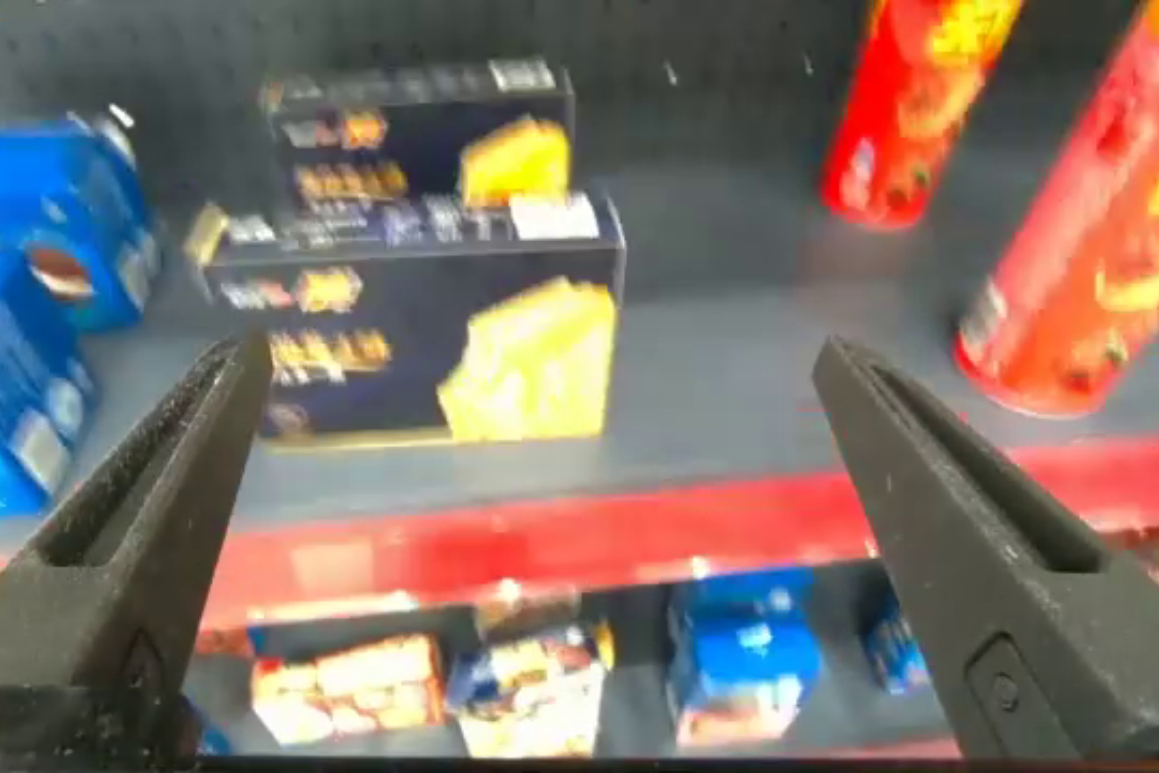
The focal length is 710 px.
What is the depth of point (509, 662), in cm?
49.9
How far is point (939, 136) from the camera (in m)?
0.41
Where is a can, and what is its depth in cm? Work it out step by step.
Pixel: (932, 39)
Opposite edges: (856, 73), (963, 123)
Apparent size = √((963 − 856)² + (123 − 73)²) = 118 px
True size ≈ 6.7 cm
Depth = focal length × true size ÷ apparent size = 710 × 6.7 ÷ 118 = 40.3 cm
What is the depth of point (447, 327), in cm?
27.3
